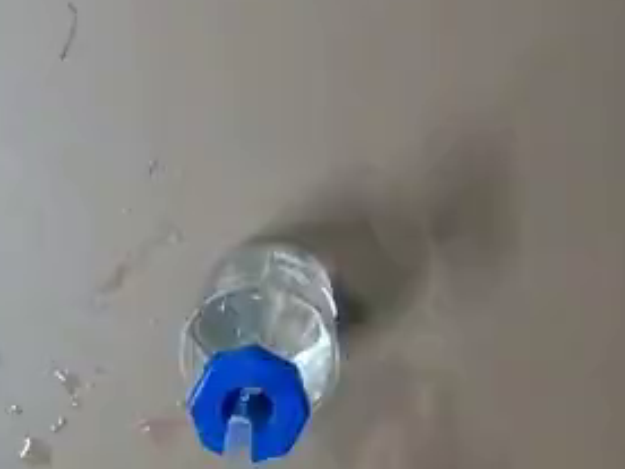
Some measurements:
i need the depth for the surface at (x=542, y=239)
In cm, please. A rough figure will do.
It's about 36 centimeters away.
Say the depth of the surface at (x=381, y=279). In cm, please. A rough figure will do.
Depth: 36 centimeters.
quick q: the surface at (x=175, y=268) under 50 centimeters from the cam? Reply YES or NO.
YES
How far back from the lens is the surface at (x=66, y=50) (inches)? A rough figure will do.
13 inches.
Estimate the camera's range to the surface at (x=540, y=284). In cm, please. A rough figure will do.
Close to 36 centimeters.
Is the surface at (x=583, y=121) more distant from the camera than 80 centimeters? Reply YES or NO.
NO
